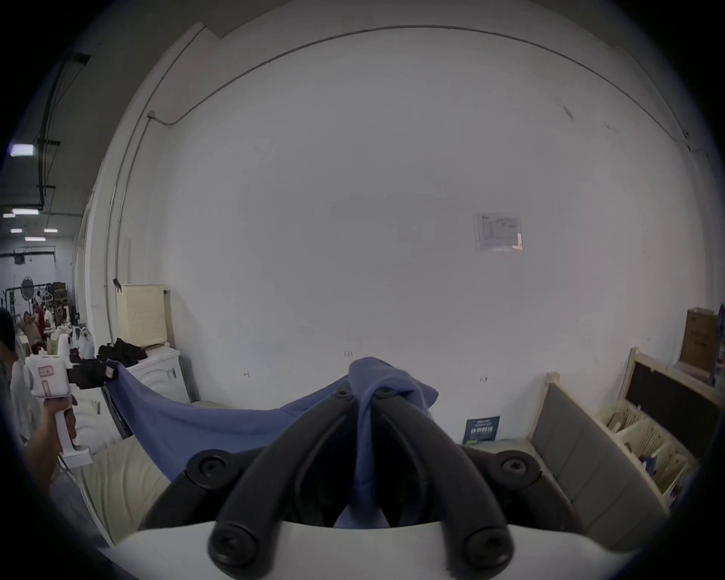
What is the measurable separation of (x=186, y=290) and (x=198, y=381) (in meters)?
0.684

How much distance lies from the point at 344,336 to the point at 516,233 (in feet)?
2.892

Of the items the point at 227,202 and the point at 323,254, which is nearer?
the point at 323,254

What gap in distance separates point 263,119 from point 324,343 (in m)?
1.406

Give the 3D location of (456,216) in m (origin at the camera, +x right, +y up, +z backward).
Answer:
(0.389, 0.304, -0.803)

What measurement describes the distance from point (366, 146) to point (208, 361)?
1.599 metres

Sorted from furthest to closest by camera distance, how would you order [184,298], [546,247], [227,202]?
[184,298] → [227,202] → [546,247]

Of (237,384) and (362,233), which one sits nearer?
(362,233)

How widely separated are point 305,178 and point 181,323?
1.363 meters

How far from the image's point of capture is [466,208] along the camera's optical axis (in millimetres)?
790

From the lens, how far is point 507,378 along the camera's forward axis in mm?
776

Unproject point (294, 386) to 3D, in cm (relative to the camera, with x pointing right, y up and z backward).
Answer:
(-34.9, -49.2, -99.9)

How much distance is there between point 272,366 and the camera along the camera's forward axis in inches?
40.42

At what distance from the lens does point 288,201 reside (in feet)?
3.163

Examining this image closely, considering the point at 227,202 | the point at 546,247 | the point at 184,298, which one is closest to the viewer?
the point at 546,247

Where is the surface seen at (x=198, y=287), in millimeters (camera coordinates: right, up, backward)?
(-1083, 16, -1148)

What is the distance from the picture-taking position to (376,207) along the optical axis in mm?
873

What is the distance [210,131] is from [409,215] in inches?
67.80

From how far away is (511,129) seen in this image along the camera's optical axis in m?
0.691

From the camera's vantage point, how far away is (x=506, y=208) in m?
0.746

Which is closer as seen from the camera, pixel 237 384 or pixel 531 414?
pixel 531 414

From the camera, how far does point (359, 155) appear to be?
2.868 ft

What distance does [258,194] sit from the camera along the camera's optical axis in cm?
100.5
